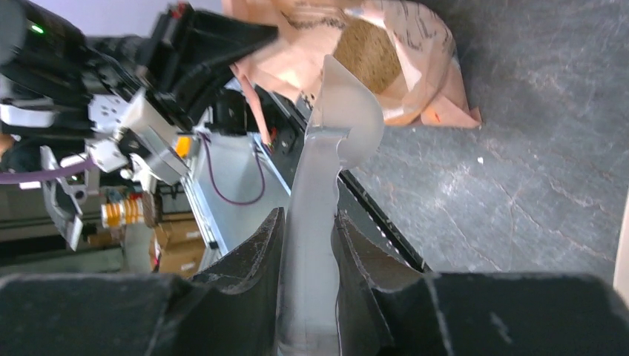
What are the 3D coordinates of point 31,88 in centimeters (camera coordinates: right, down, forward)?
(-22.8, -7.3, 25.6)

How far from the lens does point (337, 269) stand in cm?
12.9

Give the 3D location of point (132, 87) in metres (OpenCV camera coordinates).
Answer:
(-0.165, -0.083, 0.289)

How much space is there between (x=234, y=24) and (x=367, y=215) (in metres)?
0.33

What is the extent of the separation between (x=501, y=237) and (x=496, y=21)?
241 millimetres

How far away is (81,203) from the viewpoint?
78.0cm

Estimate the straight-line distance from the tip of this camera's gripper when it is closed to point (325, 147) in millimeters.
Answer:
39

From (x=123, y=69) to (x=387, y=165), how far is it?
347 millimetres

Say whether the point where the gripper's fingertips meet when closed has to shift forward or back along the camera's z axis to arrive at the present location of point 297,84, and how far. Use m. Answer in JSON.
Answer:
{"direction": "forward", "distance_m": 0.137}

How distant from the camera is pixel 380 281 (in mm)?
70

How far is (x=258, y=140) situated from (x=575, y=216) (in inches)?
23.62

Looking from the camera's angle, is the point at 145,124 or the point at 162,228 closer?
the point at 145,124

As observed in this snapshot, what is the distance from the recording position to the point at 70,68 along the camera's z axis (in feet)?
0.88

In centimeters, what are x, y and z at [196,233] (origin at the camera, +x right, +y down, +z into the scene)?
(-112.5, 52.5, 306.3)

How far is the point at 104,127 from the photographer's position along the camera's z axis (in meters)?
0.30

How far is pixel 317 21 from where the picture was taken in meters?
0.32

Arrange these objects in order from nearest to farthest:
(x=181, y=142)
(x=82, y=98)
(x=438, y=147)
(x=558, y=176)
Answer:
(x=82, y=98) < (x=558, y=176) < (x=438, y=147) < (x=181, y=142)

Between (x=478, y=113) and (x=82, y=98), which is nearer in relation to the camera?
(x=82, y=98)

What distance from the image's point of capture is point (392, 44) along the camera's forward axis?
12.44 inches

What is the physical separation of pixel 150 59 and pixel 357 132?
202mm

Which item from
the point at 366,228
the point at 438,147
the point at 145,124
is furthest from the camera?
the point at 366,228

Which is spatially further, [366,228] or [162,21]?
[366,228]

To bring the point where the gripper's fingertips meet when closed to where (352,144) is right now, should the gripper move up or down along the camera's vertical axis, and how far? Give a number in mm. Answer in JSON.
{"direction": "up", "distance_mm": 36}

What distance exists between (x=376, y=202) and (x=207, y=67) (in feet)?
1.03

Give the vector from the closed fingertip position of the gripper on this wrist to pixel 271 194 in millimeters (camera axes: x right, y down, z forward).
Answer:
(-93, 18, 570)

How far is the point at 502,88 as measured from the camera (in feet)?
1.15

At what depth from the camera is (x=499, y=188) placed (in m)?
0.36
